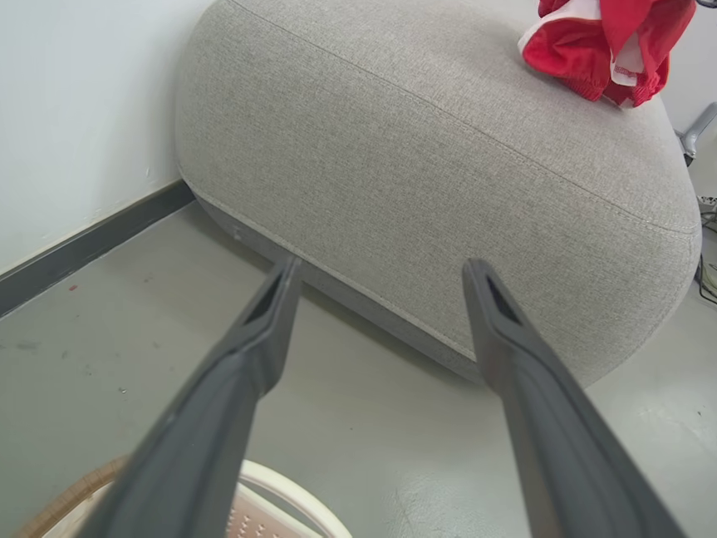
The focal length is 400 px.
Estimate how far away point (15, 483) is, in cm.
32.5
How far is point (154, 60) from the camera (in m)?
0.416
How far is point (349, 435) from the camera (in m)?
0.454
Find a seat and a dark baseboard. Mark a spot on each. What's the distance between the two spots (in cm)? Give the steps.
Seat: at (429, 146), depth: about 34.8 cm
Dark baseboard: at (14, 289), depth: about 40.1 cm
Difference across the image: about 44.7 cm
Depth difference = 40.1 - 34.8 = 5.3 cm
Straight-line distance = sqrt(difference across the image^2 + depth difference^2) = sqrt(44.7^2 + 5.3^2) = 45.0 cm
